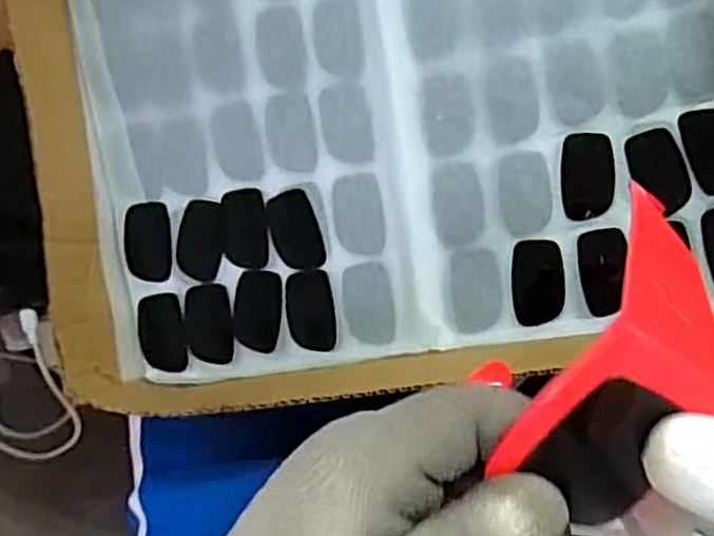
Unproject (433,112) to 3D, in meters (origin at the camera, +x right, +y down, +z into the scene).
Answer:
(0.048, -0.093, 0.446)

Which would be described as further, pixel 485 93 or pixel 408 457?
pixel 485 93

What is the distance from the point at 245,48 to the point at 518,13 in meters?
0.171

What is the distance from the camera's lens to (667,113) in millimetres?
408

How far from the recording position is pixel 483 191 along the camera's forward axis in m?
0.438

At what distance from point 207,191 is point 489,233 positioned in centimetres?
18.2

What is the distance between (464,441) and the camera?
0.200 meters

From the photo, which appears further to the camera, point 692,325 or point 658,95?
point 658,95

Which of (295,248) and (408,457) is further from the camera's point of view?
(295,248)

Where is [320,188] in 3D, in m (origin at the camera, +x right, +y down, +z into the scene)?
(-0.020, -0.049, 0.468)

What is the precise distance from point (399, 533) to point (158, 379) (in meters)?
0.324

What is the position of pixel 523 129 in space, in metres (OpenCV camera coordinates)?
(0.099, -0.081, 0.428)

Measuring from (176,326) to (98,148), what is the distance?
4.85 inches

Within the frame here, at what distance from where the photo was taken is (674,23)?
0.404m

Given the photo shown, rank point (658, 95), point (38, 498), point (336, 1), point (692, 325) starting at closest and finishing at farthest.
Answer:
1. point (692, 325)
2. point (658, 95)
3. point (336, 1)
4. point (38, 498)

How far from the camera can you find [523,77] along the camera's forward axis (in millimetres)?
427

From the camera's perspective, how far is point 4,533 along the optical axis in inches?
34.07

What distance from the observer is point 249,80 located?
0.482m

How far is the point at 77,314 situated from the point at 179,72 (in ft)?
0.525

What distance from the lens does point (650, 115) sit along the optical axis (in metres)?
0.410

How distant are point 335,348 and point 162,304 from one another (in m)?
0.117

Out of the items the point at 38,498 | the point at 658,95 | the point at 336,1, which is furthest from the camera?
the point at 38,498

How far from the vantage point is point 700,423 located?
6.90 inches
